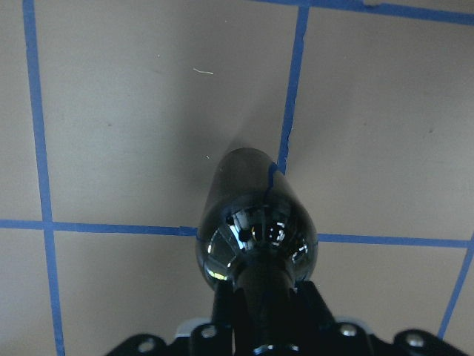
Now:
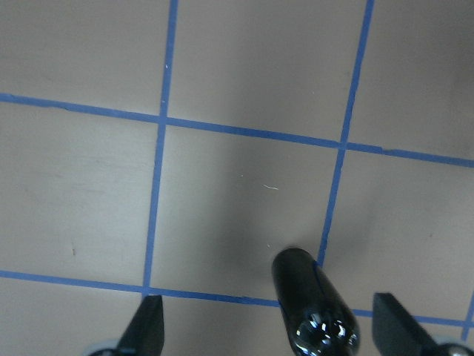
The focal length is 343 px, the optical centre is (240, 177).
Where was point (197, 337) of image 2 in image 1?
[128, 281]
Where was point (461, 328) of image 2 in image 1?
[464, 249]
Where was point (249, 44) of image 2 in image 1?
out of view
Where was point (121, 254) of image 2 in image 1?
[6, 179]
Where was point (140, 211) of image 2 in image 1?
[19, 115]
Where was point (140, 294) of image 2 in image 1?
[41, 231]
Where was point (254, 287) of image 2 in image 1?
[195, 214]
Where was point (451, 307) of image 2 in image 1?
[454, 225]
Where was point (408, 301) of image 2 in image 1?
[399, 220]
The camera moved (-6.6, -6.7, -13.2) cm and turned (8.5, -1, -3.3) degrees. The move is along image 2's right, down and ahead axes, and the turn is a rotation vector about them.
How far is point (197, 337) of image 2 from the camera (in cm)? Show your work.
Same point in image 1: (128, 281)
Lens distortion: small
Without the rotation = (128, 281) rotated by (-8.5, 1, 3.3) degrees = (121, 332)
Parallax in x = 121 - 197 = -76 px
Pixels from centre = 121 - 240 = -119 px
Depth = (focal length * move right - pixels from centre * move ahead) / parallax = (343 * (-6.6) - (-119) * (-13.2)) / (-76) = (-2263.8 - 1570.8) / (-76) = -3834.6 / (-76) = 50.5 cm
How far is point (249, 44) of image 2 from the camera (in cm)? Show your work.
Same point in image 1: out of view, so can't triangulate
Depth by eye ≈ 43.3 cm
